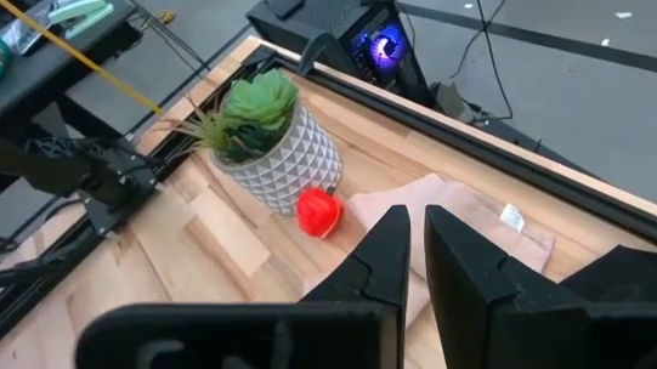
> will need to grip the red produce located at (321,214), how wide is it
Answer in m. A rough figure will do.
About 0.06 m.
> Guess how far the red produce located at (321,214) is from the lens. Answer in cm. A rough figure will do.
About 49 cm.
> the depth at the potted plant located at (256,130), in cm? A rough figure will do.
About 45 cm.
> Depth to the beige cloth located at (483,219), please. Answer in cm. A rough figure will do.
About 41 cm.
